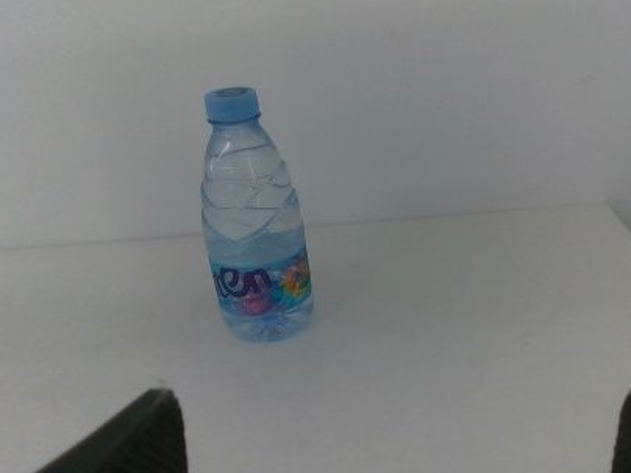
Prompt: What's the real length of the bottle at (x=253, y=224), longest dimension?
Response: about 167 millimetres

